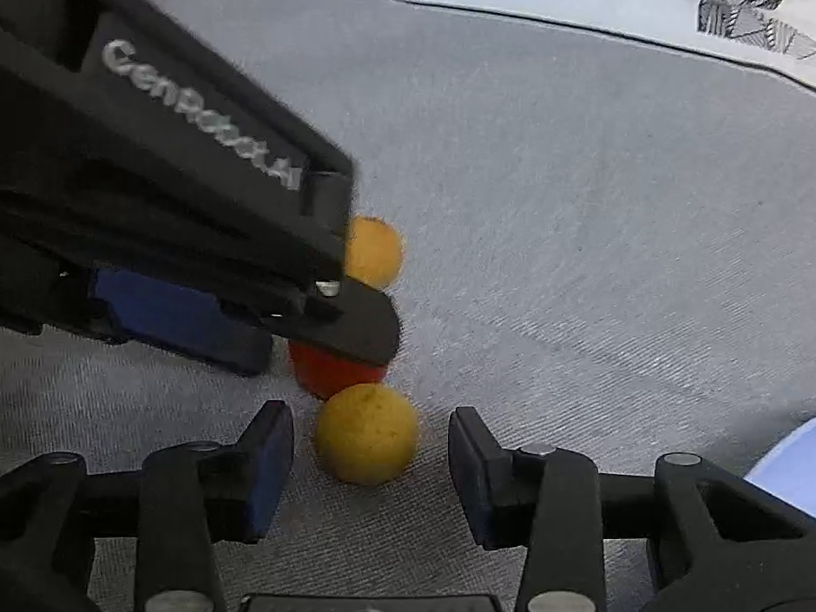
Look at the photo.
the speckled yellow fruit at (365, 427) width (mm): 26
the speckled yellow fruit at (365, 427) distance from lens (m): 0.16
